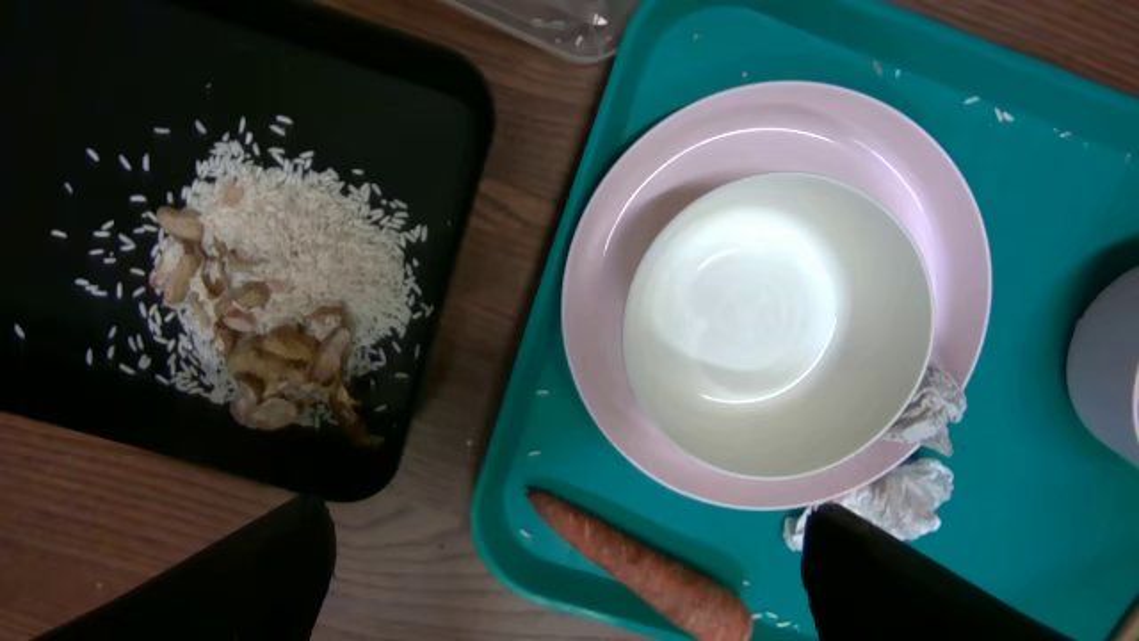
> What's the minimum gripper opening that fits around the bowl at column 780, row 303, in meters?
0.123 meters or so.
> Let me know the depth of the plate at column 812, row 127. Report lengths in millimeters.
244 millimeters or so.
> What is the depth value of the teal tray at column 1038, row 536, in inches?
Estimated at 11.5 inches.
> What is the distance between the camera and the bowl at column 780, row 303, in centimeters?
It's roughly 26.3 centimeters from the lens.
